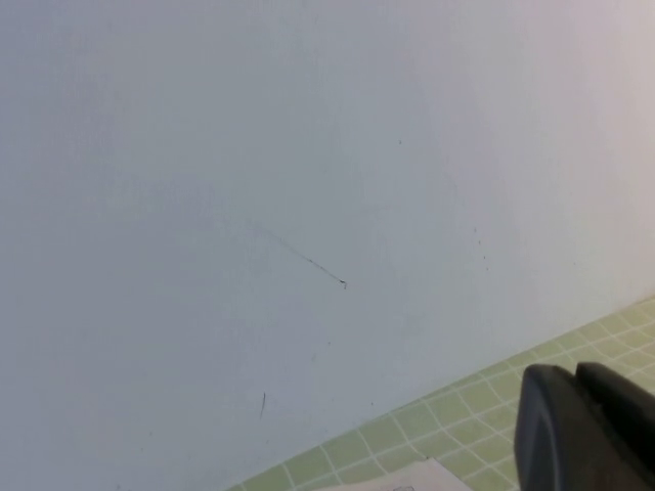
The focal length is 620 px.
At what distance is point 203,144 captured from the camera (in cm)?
57.9

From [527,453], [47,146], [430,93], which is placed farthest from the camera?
[430,93]

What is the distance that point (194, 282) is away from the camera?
60.4 cm

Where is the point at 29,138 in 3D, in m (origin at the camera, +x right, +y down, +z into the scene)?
(-0.238, -0.094, 0.504)

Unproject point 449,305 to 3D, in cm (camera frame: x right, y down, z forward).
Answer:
(16.0, 6.5, 78.5)

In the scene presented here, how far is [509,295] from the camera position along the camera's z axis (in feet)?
2.746

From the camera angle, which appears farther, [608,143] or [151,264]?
[608,143]

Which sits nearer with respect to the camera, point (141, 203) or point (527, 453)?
point (527, 453)

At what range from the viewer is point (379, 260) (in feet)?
2.334

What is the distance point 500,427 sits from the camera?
753mm

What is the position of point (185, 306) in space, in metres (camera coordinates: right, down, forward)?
(-0.135, 0.051, 0.605)

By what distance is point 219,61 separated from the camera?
570mm

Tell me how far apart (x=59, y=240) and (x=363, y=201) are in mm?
312

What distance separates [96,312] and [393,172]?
13.55 inches

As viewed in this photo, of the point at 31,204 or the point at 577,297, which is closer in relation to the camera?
the point at 31,204

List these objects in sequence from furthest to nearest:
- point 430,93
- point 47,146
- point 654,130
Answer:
1. point 654,130
2. point 430,93
3. point 47,146

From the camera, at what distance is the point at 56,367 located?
1.822ft

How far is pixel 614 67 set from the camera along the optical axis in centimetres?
84.0

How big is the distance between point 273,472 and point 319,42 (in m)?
0.468

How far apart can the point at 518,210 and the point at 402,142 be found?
0.702 feet

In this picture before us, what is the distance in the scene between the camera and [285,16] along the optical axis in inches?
23.35

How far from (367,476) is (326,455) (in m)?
0.057

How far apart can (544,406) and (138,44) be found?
0.520 m
